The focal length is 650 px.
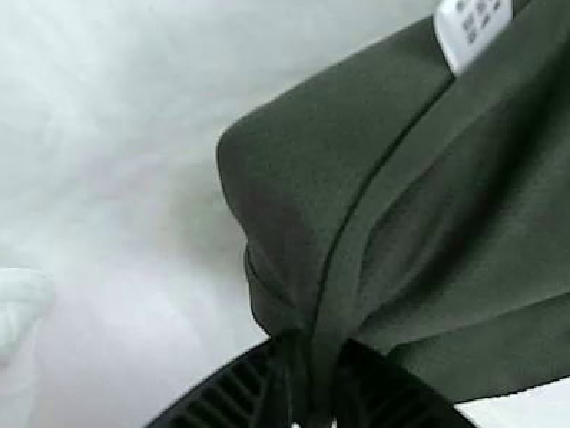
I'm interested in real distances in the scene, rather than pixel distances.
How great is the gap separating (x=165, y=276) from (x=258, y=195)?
50mm

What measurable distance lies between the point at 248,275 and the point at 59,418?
7.9 cm

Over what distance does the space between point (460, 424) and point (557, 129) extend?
2.99 inches

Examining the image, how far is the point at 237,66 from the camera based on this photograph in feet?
0.506

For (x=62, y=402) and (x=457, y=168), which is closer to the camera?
(x=457, y=168)

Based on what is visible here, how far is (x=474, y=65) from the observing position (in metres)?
0.138

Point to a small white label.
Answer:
(473,6)

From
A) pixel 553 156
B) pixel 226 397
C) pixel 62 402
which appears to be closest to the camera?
pixel 226 397

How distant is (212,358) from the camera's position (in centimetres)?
18.7

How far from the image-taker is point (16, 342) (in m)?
0.175

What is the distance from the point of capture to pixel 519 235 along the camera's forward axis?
0.493 feet

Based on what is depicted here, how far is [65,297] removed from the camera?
0.181m

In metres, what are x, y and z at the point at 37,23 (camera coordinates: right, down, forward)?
(-0.054, -0.042, 0.153)

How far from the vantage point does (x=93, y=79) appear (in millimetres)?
157

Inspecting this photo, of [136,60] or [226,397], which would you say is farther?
[136,60]

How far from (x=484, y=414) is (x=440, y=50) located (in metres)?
0.114

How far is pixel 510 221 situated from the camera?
14.8 centimetres

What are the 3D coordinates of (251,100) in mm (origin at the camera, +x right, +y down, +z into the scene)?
(-8, -27, 158)
